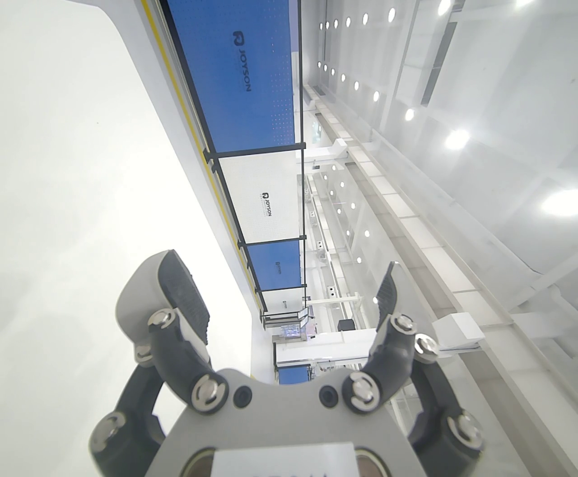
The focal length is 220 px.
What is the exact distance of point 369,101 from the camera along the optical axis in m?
4.929

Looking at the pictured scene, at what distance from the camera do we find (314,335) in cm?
449.1

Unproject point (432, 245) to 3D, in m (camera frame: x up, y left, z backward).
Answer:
(0.113, -2.691, -3.717)

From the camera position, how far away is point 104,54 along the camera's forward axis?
253 mm

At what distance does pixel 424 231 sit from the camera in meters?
3.874

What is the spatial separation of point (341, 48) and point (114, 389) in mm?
8353

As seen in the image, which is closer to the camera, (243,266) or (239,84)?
(239,84)

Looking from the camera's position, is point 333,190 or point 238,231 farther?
point 333,190

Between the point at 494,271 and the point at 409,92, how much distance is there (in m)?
3.469

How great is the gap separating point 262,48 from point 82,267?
220.5 centimetres

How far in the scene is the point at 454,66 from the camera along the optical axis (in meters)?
2.910

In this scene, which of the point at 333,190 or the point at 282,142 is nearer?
the point at 282,142

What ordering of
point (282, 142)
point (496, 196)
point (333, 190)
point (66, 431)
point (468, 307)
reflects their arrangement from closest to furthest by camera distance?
1. point (66, 431)
2. point (282, 142)
3. point (496, 196)
4. point (468, 307)
5. point (333, 190)

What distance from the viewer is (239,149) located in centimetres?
221.3

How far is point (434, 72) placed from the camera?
329.2cm

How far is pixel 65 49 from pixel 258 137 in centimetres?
216.4

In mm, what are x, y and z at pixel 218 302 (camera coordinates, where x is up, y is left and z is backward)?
(-147, 191, -585)

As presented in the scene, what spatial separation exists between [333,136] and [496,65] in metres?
3.732

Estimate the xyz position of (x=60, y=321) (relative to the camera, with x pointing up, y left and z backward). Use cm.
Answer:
(-6.3, 20.4, -17.9)

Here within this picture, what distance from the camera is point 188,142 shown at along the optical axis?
1812 mm

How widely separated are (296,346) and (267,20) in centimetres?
477.1

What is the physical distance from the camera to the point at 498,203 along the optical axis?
8.802ft

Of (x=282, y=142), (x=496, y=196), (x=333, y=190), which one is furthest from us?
(x=333, y=190)
